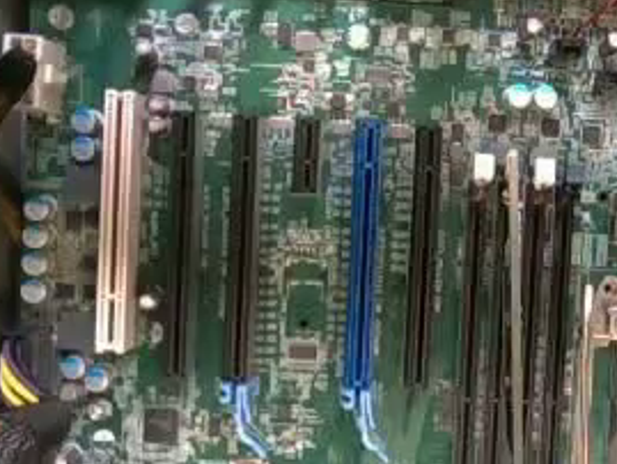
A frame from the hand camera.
**Question:** Distance of the surface at column 189, row 242 from camera < 0.1 m?
(A) No
(B) Yes
**Answer:** (A)

**Question:** What is the distance between the surface at column 253, row 3 and the surface at column 189, row 242, measured point to point?
(A) 0.029 m
(B) 0.049 m
(C) 0.017 m
(D) 0.084 m
**Answer:** (D)

**Question:** Where along the depth axis is the surface at column 170, row 325, counting from the camera?
(A) 0.309 m
(B) 0.149 m
**Answer:** (A)

**Question:** I'm wondering how far the surface at column 264, row 58 is from the surface at column 397, row 359.
(A) 0.052 m
(B) 0.113 m
(C) 0.024 m
**Answer:** (B)

